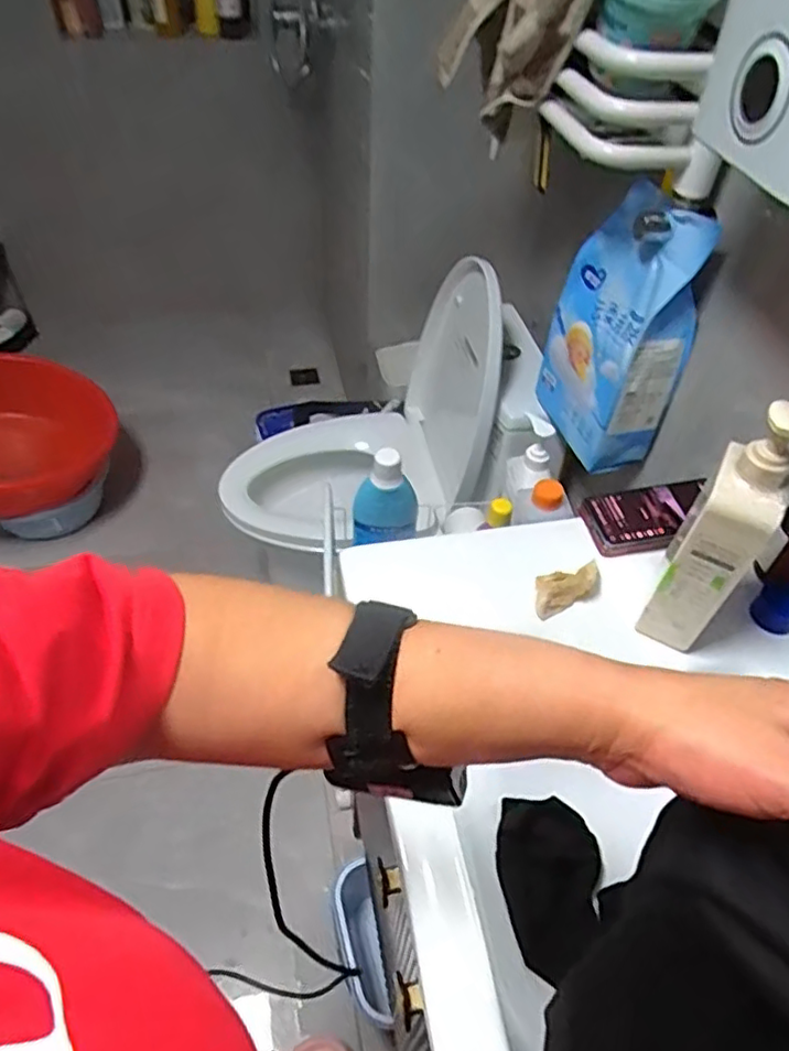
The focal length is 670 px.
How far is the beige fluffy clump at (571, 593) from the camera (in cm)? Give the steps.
Endpoints: (534, 600), (600, 580)
Real size ≈ 6.9 cm
Apparent size = √((600 − 534)² + (600 − 580)²) = 69 px
Distance from the camera = focal length × real size / apparent size = 670 × 6.9 / 69 = 67.0 cm
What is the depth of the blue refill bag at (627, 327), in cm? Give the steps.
Endpoints: (673, 198), (577, 458)
Real size ≈ 39.7 cm
Apparent size = √((673 − 577)² + (458 − 198)²) = 277 px
Distance from the camera = focal length × real size / apparent size = 670 × 39.7 / 277 = 96.0 cm
